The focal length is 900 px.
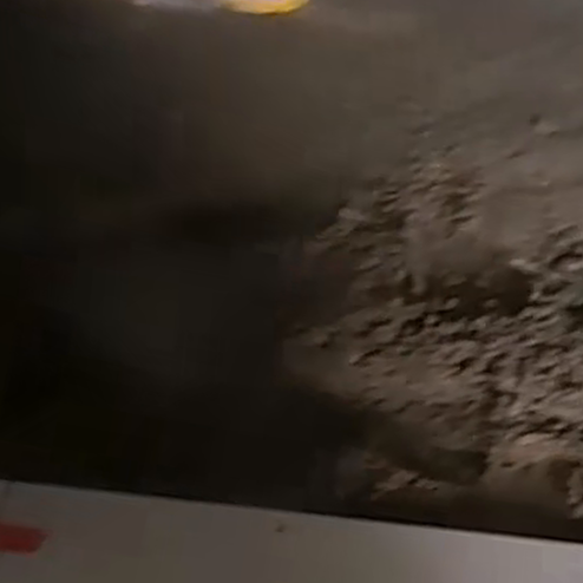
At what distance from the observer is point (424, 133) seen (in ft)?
4.364

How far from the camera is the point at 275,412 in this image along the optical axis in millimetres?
907

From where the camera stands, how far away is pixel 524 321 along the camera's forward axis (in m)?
0.952

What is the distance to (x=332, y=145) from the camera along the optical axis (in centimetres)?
128.3

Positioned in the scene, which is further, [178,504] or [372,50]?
[372,50]

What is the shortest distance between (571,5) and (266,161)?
2.722ft

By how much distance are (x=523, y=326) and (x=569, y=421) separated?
130 mm

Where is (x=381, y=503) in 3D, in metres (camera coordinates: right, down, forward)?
(0.081, 0.189, 0.793)

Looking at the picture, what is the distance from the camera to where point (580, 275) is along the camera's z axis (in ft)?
3.649

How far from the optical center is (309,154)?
1268 mm

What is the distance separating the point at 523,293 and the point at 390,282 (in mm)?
152

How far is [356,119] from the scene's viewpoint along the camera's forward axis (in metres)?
1.309

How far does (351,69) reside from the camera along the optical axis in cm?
134.4

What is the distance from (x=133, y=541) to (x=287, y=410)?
0.693 feet

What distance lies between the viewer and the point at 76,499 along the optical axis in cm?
78.5

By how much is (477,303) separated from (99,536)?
0.471 m

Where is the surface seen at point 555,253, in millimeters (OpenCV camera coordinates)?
(348, -51, 1157)

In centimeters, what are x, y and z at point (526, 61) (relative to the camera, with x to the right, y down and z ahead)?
(40.3, -39.1, 151.2)

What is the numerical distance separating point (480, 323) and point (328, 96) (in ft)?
1.657
